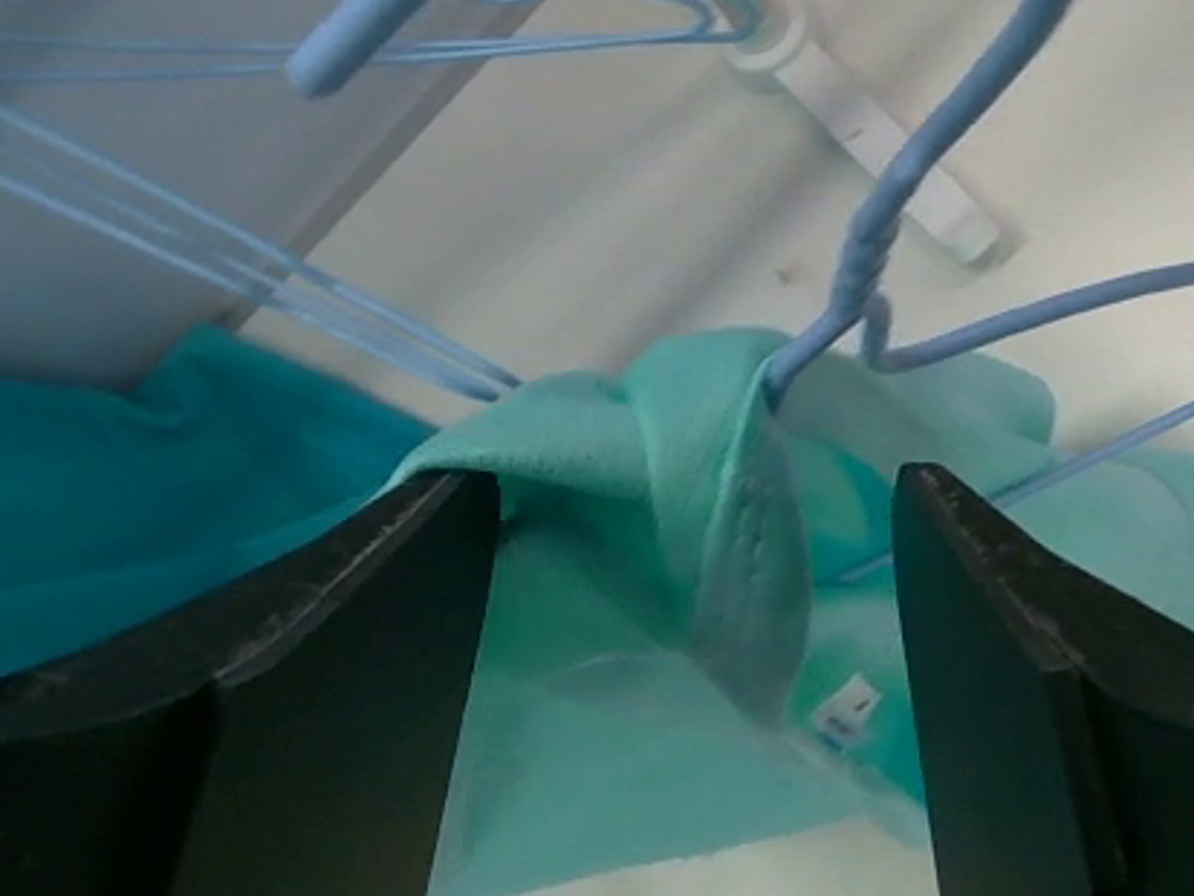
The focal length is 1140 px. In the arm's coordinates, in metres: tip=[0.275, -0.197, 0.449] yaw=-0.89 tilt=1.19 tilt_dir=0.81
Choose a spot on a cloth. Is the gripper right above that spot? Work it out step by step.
Cloth: pixel (646, 573)
Spot straight below the gripper: (687, 481)
Error right in the image ≈ -0.007 m
Error up in the image ≈ -0.012 m
Image right, in the arm's axes = (cos(yaw), sin(yaw)) = (cos(-0.89), sin(-0.89)) = (0.629, -0.777)
Image up, in the arm's axes = (-sin(yaw), cos(yaw)) = (0.777, 0.629)
Move = error right × image right + error up × image up = -0.007 × (0.629, -0.777) + (-0.012) × (0.777, 0.629) = (-0.014, -0.002) m
Goal = tip + move = (0.275, -0.197) + (-0.014, -0.002) = (0.261, -0.199) m
Distance to move = √((-0.014)² + (-0.002)²) = 0.014 m
Lined up (within 0.02 m)? 0.014 < 0.02, so yes
